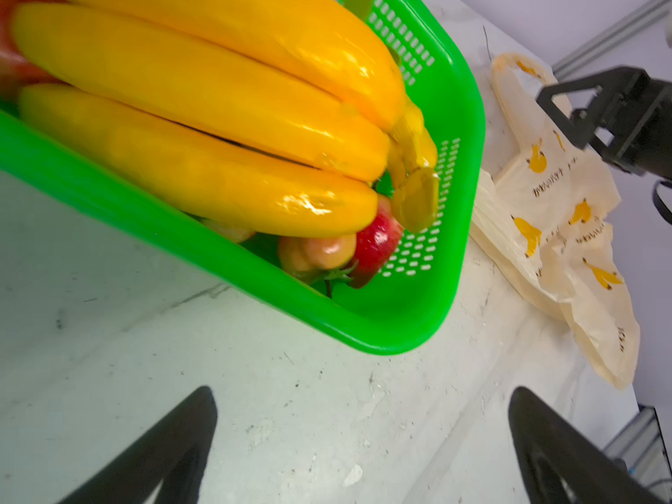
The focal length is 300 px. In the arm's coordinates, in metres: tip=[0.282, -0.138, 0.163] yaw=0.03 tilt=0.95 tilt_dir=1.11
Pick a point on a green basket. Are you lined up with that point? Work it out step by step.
Green basket: at (398, 305)
Going straight down, the gripper lands at: (248, 374)
Error right in the picture ~ 0.073 m
Error up in the picture ~ 0.040 m
Picture right, in the arm's axes = (cos(yaw), sin(yaw)) = (cos(0.03), sin(0.03)) = (1.000, 0.030)
Picture up, in the arm's axes = (-sin(yaw), cos(yaw)) = (-0.030, 1.000)
Move = error right * picture right + error up * picture up = 0.073 * (1.000, 0.030) + 0.040 * (-0.030, 1.000) = (0.072, 0.042) m
Goal = tip + move = (0.282, -0.138) + (0.072, 0.042) = (0.354, -0.096) m
Distance to move = sqrt(0.072**2 + 0.042**2) = 0.083 m
Lined up (within 0.02 m)? 0.083 >= 0.02, so no
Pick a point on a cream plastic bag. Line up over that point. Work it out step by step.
Cream plastic bag: at (539, 228)
Going straight down, the gripper lands at: (248, 374)
Error right in the picture ~ 0.312 m
Error up in the picture ~ 0.142 m
Picture right, in the arm's axes = (cos(yaw), sin(yaw)) = (cos(0.03), sin(0.03)) = (1.000, 0.030)
Picture up, in the arm's axes = (-sin(yaw), cos(yaw)) = (-0.030, 1.000)
Move = error right * picture right + error up * picture up = 0.312 * (1.000, 0.030) + 0.142 * (-0.030, 1.000) = (0.308, 0.151) m
Goal = tip + move = (0.282, -0.138) + (0.308, 0.151) = (0.590, 0.013) m
Distance to move = sqrt(0.308**2 + 0.151**2) = 0.343 m
Lined up before the move (within 0.02 m)? 0.343 >= 0.02, so no
